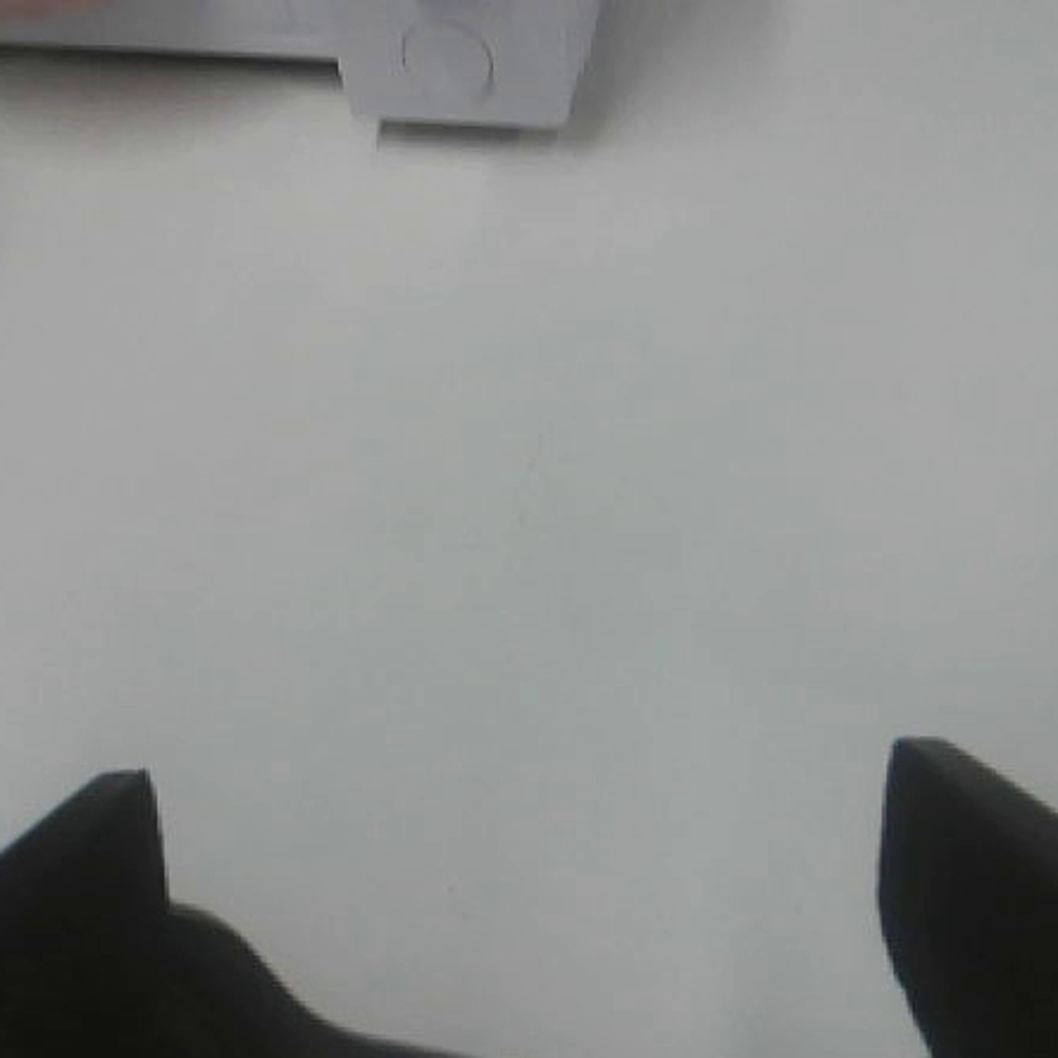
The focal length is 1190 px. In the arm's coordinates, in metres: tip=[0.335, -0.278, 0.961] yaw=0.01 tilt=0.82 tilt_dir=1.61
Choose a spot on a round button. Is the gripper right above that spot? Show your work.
Round button: at (449, 60)
Going straight down, the gripper lands at: (508, 1017)
Offset right in the image ≈ -0.020 m
Offset up in the image ≈ 0.343 m
Image right, in the arm's axes = (cos(yaw), sin(yaw)) = (cos(0.01), sin(0.01)) = (1.000, 0.010)
Image up, in the arm's axes = (-sin(yaw), cos(yaw)) = (-0.010, 1.000)
Move = offset right × image right + offset up × image up = -0.020 × (1.000, 0.010) + 0.343 × (-0.010, 1.000) = (-0.023, 0.343) m
Goal = tip + move = (0.335, -0.278) + (-0.023, 0.343) = (0.312, 0.065) m
Length of the move = √((-0.023)² + 0.343²) = 0.344 m
Lined up (within 0.02 m)? 0.344 ≥ 0.02, so no
